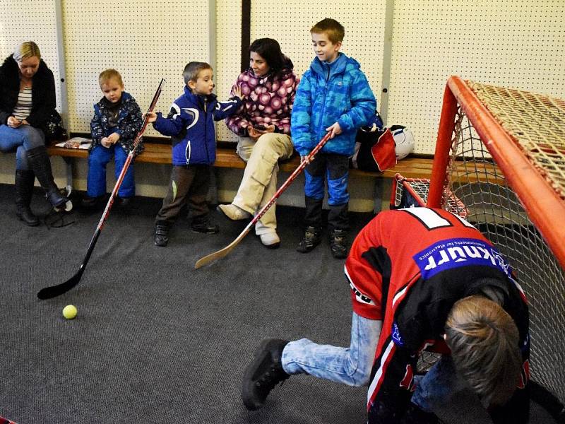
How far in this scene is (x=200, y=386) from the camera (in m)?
1.98

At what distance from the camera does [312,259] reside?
10.1 ft

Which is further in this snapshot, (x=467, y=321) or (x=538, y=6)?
(x=538, y=6)

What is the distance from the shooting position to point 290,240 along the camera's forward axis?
11.0 ft

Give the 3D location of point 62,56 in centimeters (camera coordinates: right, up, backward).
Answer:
(-153, 108, -391)

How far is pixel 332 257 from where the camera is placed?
10.3 ft

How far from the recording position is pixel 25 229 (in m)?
3.39

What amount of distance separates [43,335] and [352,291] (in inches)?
54.8

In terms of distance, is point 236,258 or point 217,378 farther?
point 236,258

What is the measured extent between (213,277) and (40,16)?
2407mm

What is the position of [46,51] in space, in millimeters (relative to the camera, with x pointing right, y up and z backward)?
(-1662, 1129, -3965)

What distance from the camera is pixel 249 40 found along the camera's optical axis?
366 cm

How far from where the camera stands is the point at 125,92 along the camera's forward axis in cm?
361

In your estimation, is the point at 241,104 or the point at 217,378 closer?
the point at 217,378

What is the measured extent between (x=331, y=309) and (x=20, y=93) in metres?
2.46

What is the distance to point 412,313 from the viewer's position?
3.91 feet

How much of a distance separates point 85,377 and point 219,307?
2.27 feet

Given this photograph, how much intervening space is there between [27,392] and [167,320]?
636 mm

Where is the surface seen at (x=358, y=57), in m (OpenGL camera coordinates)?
(0.48, 0.97, -3.54)

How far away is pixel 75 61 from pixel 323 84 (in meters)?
1.91

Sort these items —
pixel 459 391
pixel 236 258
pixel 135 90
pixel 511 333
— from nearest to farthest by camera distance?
pixel 511 333 → pixel 459 391 → pixel 236 258 → pixel 135 90

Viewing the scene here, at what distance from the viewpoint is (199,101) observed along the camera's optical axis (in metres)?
3.19

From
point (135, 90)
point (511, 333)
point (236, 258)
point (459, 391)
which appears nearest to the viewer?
point (511, 333)
